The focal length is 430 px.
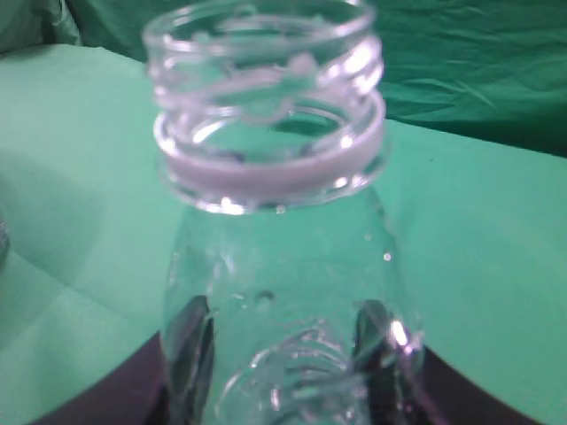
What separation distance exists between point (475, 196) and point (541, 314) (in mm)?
126

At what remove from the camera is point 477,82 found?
453mm

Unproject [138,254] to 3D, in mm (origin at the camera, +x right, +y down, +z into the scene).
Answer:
(-104, 41, 310)

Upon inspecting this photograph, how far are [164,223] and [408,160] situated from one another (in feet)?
0.763

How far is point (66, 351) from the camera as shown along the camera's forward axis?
0.242 meters

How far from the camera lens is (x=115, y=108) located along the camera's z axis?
539 millimetres

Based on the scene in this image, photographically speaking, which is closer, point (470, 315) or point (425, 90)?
point (470, 315)

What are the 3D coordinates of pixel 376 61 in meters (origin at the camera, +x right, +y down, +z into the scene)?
(0.105, -0.156, 0.503)

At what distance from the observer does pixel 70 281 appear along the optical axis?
0.947 ft

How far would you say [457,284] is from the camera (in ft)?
0.920

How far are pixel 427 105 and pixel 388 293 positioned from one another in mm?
287

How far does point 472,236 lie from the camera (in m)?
0.319

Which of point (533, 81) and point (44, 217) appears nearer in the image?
point (44, 217)

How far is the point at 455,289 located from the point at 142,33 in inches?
23.70

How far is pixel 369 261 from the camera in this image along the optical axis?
0.298 meters

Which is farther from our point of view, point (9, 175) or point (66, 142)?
point (66, 142)

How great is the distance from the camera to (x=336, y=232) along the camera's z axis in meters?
0.324
